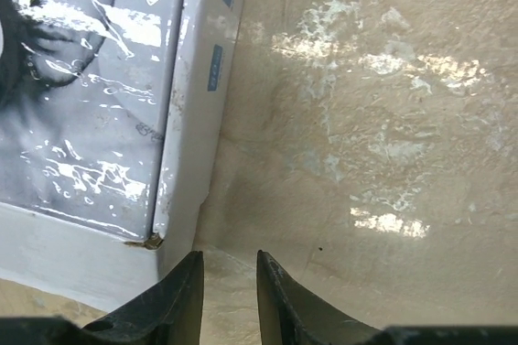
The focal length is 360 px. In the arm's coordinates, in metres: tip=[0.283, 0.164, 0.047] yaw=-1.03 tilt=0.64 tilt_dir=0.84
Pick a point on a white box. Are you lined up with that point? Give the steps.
White box: at (179, 34)
Spot straight below the gripper: (245, 232)
Error right in the image: about -0.008 m
Error up in the image: about 0.080 m
Image right, in the arm's axes = (cos(yaw), sin(yaw)) = (cos(-1.03), sin(-1.03)) = (0.515, -0.857)
Image up, in the arm's axes = (-sin(yaw), cos(yaw)) = (0.857, 0.515)
Move = error right * image right + error up * image up = -0.008 * (0.515, -0.857) + 0.080 * (0.857, 0.515) = (0.064, 0.048) m
Goal = tip + move = (0.283, 0.164) + (0.064, 0.048) = (0.347, 0.212) m
Length of the move = sqrt(0.064^2 + 0.048^2) = 0.080 m
Lined up (within 0.02 m)? 0.080 >= 0.02, so no
